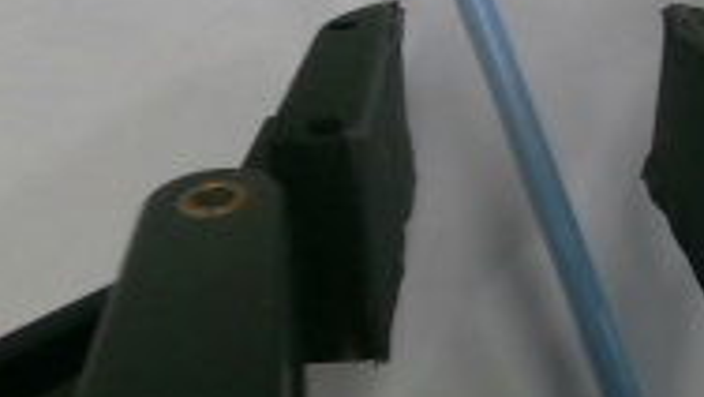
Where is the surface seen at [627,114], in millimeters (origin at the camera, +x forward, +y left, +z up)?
(123, -43, 13)

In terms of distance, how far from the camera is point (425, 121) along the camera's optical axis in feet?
0.393

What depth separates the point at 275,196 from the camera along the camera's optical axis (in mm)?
73

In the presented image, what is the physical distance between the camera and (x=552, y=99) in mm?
122

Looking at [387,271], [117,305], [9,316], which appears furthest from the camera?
[9,316]

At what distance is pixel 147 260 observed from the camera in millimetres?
66

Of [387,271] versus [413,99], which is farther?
[413,99]

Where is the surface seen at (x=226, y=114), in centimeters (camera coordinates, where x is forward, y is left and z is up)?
(11.8, 1.7, 1.2)

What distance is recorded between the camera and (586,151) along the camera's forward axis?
0.395ft

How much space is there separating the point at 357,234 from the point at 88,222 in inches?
1.96

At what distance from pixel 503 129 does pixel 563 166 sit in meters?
0.011

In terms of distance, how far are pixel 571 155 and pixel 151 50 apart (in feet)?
0.206

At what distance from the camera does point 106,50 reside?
0.119 meters

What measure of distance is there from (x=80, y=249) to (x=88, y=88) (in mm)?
22

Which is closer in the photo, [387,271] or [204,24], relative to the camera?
[387,271]

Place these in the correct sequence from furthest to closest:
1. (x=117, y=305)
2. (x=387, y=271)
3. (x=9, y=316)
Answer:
(x=9, y=316) → (x=387, y=271) → (x=117, y=305)

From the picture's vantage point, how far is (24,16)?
11.9 centimetres

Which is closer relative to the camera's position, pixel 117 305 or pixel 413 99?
pixel 117 305

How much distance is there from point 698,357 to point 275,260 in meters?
0.077

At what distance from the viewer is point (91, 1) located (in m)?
0.121

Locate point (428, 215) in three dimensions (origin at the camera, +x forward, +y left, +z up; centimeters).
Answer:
(11.6, -1.1, -0.2)

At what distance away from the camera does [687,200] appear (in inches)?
3.32
